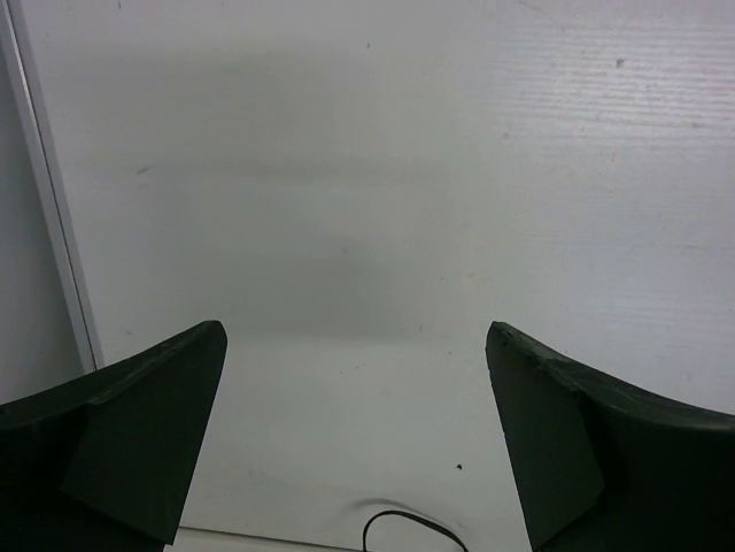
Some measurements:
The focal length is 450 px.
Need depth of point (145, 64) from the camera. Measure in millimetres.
That's 223 mm.
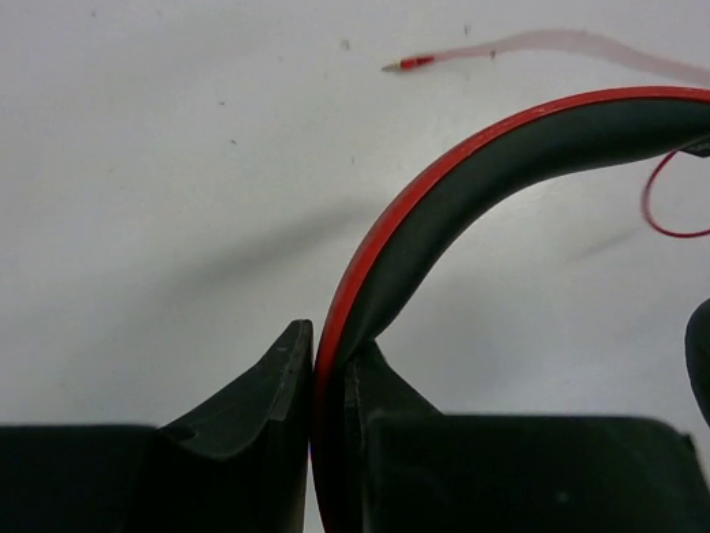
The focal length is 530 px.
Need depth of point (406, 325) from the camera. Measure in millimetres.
That's 396 mm.
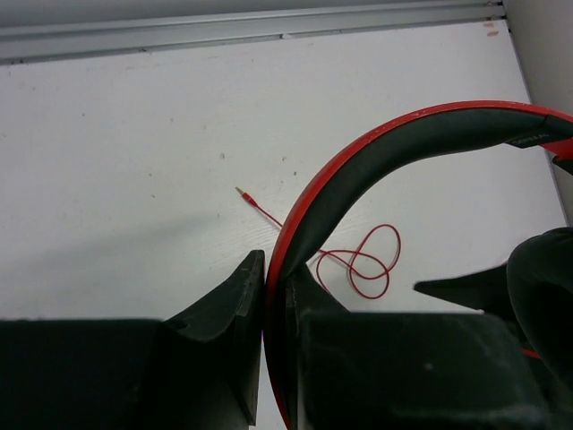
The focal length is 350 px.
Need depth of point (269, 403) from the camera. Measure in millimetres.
That's 468 mm.
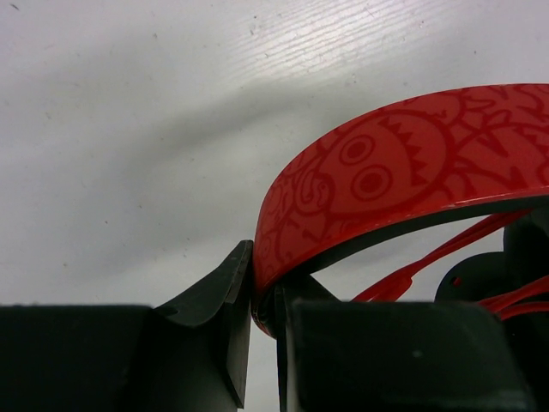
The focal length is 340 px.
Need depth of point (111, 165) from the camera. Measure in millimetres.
That's 252 mm.
